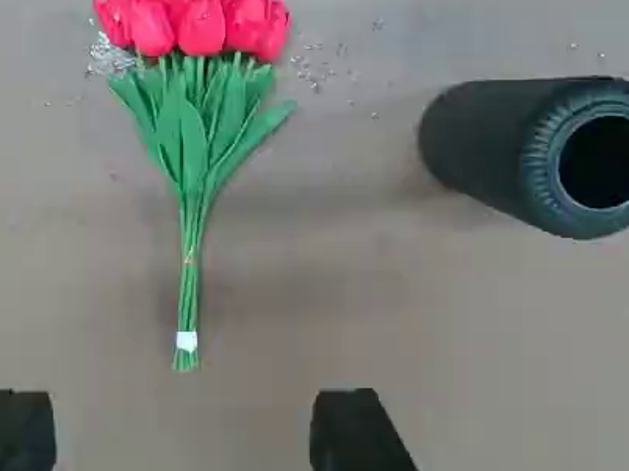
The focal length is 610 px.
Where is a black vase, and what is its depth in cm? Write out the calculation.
Position in the image: (571, 155)
Edges: (548, 79), (548, 230)
Span in pixels = 230 − 79 = 151 px
Actual span ≈ 8.6 cm
Depth = focal length × actual span / span in pixels = 610 × 8.6 / 151 = 34.7 cm
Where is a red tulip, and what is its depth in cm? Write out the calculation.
Position in the image: (202, 22)
Edges: (180, 20), (224, 20)
Span in pixels = 224 − 180 = 44 px
Actual span ≈ 3.4 cm
Depth = focal length × actual span / span in pixels = 610 × 3.4 / 44 = 47.1 cm
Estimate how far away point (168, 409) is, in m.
0.58
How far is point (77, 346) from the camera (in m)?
0.56
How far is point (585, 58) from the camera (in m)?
0.51
